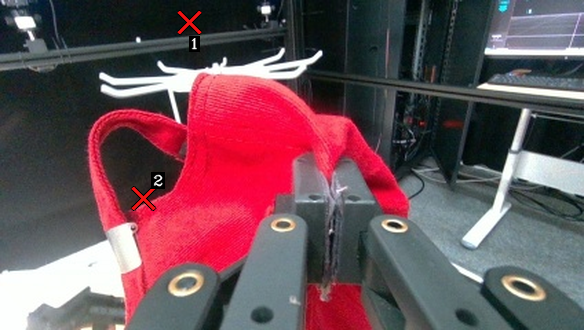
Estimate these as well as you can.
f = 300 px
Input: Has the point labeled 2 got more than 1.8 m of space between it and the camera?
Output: No
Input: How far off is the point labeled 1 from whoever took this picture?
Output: Roughly 1.27 m
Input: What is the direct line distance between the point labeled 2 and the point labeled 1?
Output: Roughly 0.81 m
